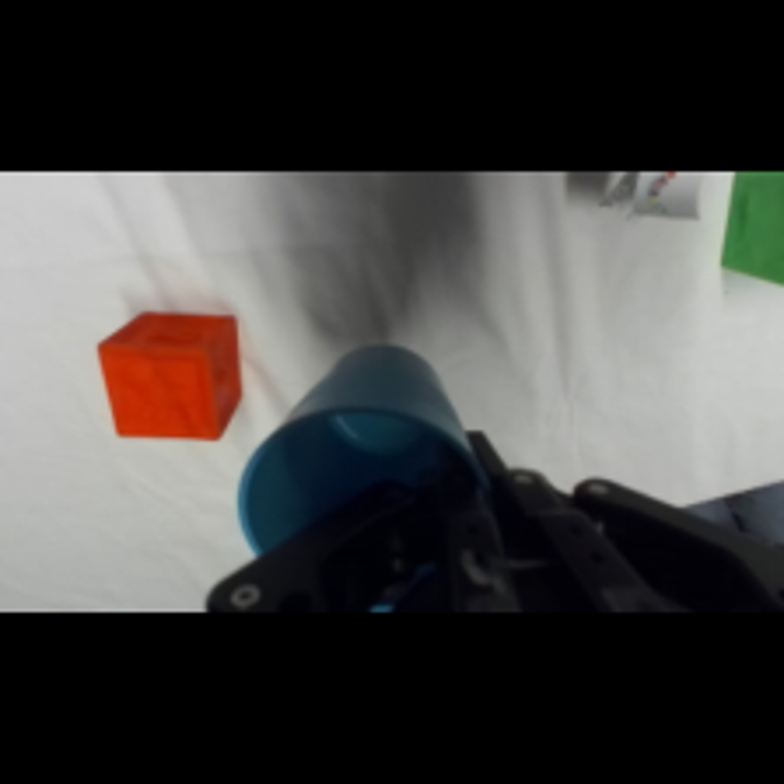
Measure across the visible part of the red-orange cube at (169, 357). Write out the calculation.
Physical span ≈ 7.3 cm
Edge pixels: (169, 313), (169, 435)
Span in pixels = 435 − 313 = 122 px
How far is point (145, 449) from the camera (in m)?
0.299
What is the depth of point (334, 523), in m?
0.101
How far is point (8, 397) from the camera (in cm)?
27.5
